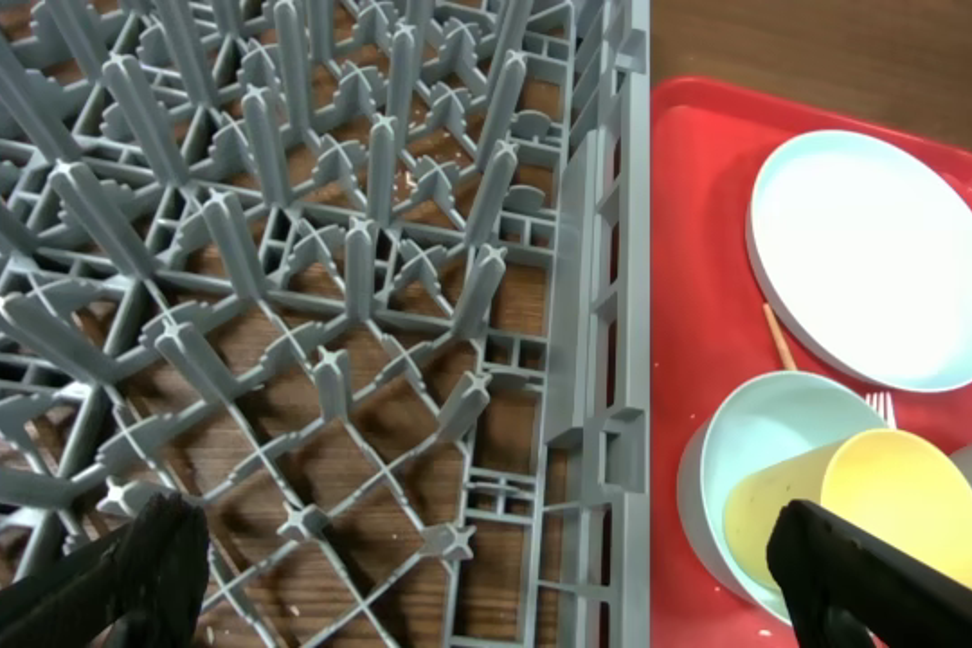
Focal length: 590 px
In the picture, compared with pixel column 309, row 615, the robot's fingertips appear higher.
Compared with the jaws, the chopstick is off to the right.
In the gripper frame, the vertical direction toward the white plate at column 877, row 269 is down.
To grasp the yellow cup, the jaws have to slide right.
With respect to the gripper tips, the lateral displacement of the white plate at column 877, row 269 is 10.0 inches to the right.
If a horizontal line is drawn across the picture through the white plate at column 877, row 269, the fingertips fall below it.
